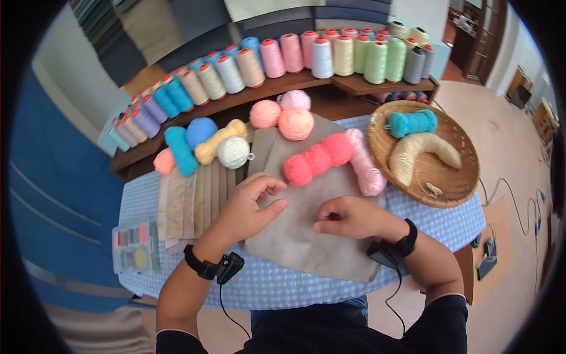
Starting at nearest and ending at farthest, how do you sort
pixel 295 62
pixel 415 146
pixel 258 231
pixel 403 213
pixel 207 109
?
pixel 258 231 < pixel 403 213 < pixel 415 146 < pixel 295 62 < pixel 207 109

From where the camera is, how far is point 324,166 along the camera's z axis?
350 mm

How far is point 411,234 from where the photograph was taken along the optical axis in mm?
236

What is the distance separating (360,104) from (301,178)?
33.1 cm

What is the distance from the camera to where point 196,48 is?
1.191 feet

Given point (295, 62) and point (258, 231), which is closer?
point (258, 231)

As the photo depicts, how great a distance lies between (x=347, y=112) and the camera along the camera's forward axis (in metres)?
0.51

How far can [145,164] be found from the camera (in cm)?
56.0

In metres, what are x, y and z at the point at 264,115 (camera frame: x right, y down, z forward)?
(-0.056, -0.140, 0.424)

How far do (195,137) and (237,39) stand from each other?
0.979 ft

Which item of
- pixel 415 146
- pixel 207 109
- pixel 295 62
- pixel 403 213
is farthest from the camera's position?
pixel 207 109

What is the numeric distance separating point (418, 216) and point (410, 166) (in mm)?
113

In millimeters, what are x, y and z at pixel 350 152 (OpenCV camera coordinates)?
(124, -41, 346)

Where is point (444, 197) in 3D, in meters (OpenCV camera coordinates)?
(0.359, 0.056, 0.297)

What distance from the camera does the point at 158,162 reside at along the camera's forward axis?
434mm

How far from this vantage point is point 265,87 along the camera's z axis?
44.7 centimetres

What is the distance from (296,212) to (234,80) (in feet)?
1.20

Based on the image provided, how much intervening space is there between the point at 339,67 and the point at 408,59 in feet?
0.63

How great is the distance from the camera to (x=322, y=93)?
0.52 metres

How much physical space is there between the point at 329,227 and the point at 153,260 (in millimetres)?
453

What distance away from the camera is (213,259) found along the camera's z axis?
244mm

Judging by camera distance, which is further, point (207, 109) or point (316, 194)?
point (207, 109)

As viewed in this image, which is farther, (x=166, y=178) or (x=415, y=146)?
(x=166, y=178)
